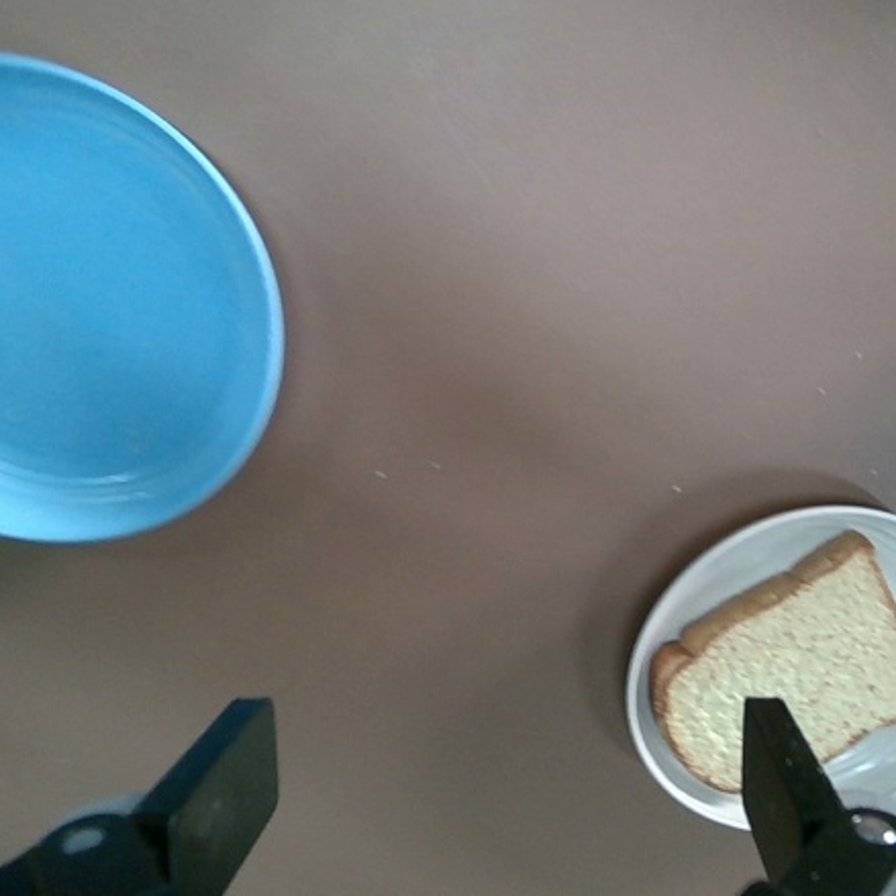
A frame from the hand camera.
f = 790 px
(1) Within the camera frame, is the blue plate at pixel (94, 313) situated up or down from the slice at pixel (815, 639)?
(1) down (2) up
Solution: 2
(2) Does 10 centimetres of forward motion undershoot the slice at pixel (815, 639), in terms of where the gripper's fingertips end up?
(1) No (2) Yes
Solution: 2
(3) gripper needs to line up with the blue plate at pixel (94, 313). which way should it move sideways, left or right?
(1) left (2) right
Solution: 1
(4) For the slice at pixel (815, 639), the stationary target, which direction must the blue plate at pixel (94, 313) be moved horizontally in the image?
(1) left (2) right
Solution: 2
